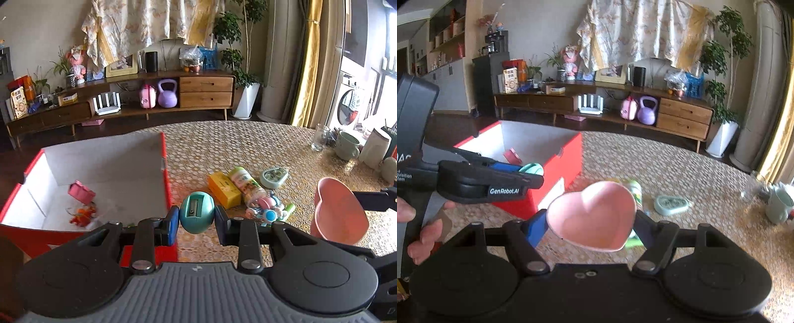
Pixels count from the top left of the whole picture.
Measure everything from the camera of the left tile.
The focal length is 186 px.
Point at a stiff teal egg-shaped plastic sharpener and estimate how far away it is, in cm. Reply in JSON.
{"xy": [197, 215], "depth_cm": 13.7}
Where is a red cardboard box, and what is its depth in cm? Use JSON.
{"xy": [166, 189], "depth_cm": 22.3}
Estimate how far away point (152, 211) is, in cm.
32.2
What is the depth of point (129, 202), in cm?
33.7
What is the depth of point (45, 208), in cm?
28.9
